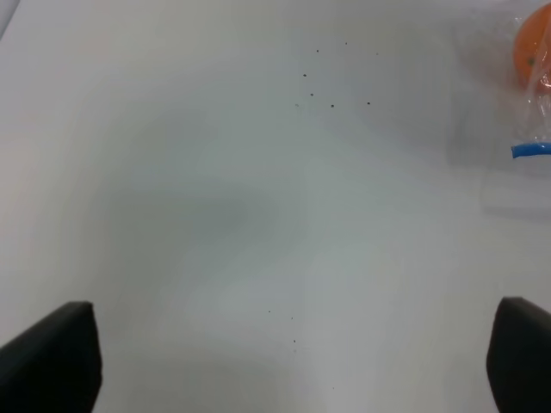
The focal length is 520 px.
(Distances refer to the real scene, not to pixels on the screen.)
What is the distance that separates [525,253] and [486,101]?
161mm

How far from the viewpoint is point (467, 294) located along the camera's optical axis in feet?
1.33

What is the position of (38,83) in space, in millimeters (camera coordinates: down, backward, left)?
(-122, -506, 232)

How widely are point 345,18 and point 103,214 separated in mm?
321

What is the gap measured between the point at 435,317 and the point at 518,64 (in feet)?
0.94

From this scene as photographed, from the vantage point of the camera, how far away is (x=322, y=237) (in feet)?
1.43

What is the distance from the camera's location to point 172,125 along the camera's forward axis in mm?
487

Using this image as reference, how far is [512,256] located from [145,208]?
0.31 meters

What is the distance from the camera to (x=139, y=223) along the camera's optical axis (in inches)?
17.39

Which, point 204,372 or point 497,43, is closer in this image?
point 204,372

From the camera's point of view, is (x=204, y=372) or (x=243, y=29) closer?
(x=204, y=372)

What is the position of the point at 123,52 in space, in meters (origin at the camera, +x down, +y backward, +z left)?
(-0.157, -0.526, 0.157)

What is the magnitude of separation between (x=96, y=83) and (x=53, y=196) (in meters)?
0.13

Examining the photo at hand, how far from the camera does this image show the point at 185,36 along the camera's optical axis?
53.8 cm

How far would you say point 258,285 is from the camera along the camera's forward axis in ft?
1.36

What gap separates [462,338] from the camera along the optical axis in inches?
15.18

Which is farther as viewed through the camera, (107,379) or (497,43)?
(497,43)

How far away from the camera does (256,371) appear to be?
1.236 ft

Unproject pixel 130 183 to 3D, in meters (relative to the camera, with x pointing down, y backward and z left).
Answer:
(-0.023, -0.459, 0.131)

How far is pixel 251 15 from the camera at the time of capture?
55.7 cm

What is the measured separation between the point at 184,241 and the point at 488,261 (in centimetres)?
24.8
